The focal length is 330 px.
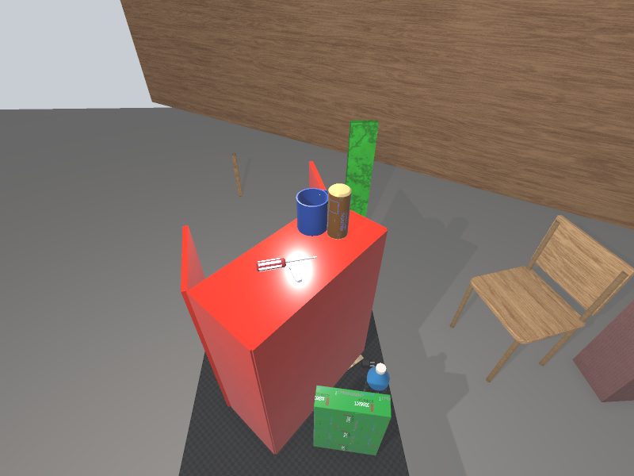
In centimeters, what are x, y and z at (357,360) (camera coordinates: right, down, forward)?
(15.0, 45.0, 121.5)

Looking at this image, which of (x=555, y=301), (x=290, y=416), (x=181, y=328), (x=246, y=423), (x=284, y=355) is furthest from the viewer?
(x=181, y=328)

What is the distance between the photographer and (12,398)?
6.031 feet

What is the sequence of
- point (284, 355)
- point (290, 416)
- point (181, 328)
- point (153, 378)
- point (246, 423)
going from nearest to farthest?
1. point (284, 355)
2. point (290, 416)
3. point (246, 423)
4. point (153, 378)
5. point (181, 328)

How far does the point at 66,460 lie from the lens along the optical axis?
1.62 meters

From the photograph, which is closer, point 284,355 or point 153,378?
point 284,355

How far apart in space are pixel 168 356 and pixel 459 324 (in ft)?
6.20

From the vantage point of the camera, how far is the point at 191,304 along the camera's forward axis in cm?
72.1

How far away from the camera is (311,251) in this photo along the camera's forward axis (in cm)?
79.0

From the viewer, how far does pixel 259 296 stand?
2.259 feet

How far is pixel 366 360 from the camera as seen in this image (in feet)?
3.89

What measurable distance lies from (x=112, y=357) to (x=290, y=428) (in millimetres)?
1587

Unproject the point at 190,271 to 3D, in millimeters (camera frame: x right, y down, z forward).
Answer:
(-296, 79, 774)

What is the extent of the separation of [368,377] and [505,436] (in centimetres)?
122.7

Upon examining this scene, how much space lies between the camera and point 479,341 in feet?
7.00

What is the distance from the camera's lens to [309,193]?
2.749 ft

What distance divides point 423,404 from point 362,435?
112.1 cm

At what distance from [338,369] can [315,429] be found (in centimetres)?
21.3

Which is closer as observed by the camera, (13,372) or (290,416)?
(290,416)

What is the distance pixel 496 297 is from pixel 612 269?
20.09 inches

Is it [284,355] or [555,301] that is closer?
[284,355]

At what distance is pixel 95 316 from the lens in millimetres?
2245

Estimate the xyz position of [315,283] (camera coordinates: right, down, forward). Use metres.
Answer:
(-0.003, 0.099, 0.716)
